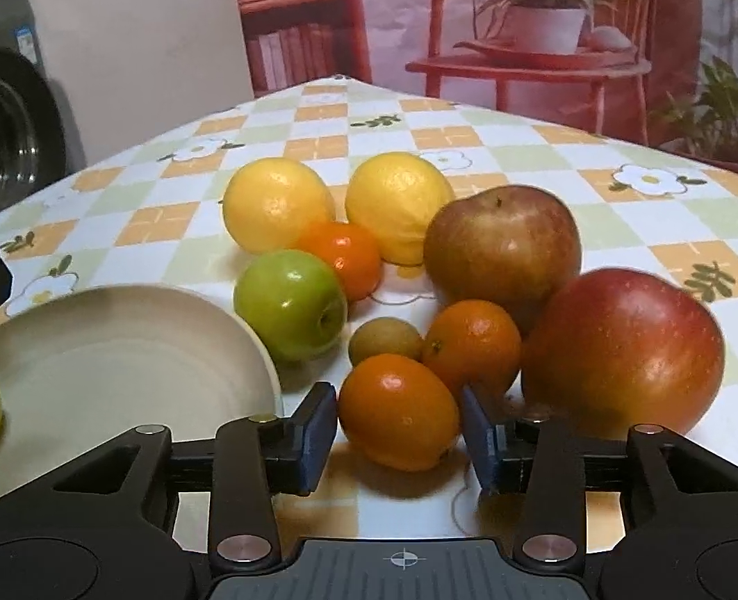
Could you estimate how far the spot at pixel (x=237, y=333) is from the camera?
7.7 inches
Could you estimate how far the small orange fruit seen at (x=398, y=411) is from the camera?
5.3 inches
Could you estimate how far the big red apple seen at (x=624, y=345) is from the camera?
5.2 inches
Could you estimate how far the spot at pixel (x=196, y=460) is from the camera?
3.5 inches
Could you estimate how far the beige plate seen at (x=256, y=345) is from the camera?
7.3 inches
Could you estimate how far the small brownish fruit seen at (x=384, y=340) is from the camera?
7.5 inches
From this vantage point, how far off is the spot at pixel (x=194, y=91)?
44.8 inches
